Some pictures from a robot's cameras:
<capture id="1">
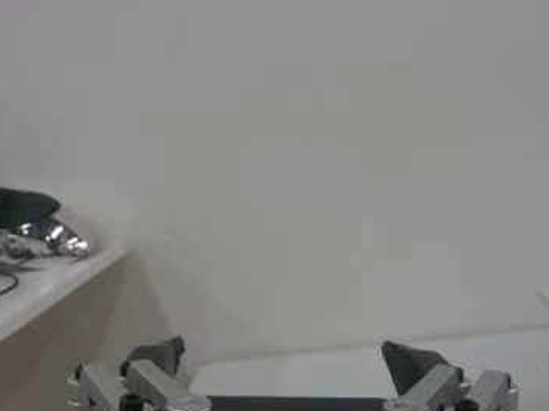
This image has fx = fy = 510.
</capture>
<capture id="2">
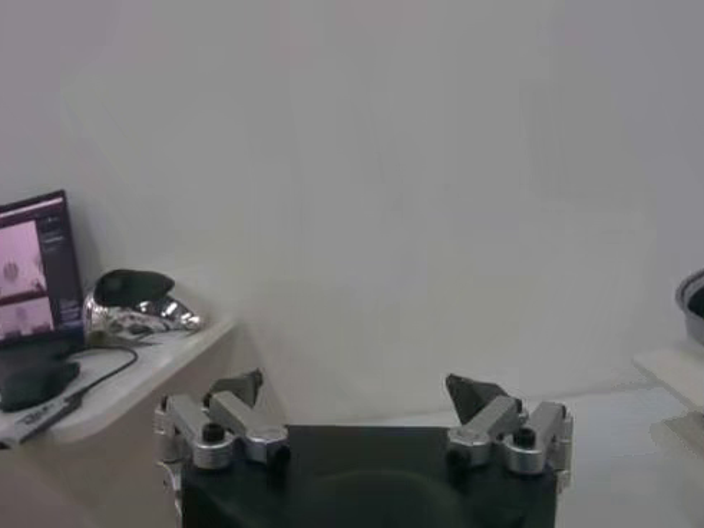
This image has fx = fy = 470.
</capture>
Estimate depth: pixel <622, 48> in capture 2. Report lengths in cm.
Around 60.3 cm.
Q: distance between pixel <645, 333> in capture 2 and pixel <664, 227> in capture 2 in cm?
14.5 cm or so.
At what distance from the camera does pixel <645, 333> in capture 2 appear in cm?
Pixel <645, 333> in capture 2 sits about 65.0 cm away.
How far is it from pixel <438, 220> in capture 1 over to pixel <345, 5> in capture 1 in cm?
Roughly 30.7 cm in a straight line.
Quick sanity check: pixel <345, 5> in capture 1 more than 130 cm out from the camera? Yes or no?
No.
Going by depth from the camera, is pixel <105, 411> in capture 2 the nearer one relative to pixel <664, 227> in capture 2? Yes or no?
Yes.
